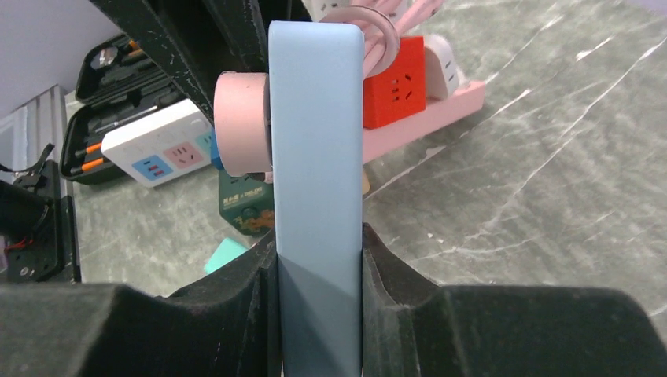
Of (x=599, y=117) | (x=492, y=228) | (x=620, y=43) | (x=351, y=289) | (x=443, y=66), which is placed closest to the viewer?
(x=351, y=289)

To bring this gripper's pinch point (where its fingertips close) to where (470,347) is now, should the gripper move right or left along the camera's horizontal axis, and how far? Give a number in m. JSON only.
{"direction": "right", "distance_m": 0.017}

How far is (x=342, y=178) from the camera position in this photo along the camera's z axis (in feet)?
0.331

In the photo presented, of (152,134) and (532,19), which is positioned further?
(532,19)

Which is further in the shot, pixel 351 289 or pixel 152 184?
pixel 152 184

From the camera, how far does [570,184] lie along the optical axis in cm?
30.5

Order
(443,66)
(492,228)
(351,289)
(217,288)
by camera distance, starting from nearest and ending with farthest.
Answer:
(217,288) → (351,289) → (443,66) → (492,228)

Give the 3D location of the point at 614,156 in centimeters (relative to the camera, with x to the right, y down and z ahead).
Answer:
(24.9, -2.7, 30.6)

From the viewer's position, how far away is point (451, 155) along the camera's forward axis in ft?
1.149

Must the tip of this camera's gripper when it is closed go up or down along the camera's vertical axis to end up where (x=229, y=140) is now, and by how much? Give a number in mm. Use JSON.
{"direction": "up", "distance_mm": 33}

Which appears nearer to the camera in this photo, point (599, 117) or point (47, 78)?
point (599, 117)

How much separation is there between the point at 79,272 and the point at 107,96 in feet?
0.855

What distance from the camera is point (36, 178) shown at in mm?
483

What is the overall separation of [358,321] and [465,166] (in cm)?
26.8

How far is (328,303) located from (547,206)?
10.69 inches

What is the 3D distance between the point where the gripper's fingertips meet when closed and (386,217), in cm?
19.5

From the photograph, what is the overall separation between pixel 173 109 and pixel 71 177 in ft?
0.711

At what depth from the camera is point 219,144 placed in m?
0.108

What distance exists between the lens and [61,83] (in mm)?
624

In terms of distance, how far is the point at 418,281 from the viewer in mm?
82

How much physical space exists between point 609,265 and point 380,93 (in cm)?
22.7

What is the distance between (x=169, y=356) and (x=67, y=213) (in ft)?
1.771

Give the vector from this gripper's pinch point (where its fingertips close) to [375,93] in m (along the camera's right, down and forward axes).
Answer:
(0.031, -0.083, 0.088)

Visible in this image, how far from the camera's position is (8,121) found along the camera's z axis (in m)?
0.608

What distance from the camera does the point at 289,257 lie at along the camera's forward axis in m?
0.105

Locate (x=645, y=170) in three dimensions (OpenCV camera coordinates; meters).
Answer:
(0.266, -0.015, 0.294)

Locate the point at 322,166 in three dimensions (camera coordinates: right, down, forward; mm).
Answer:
(-5, -6, 100)
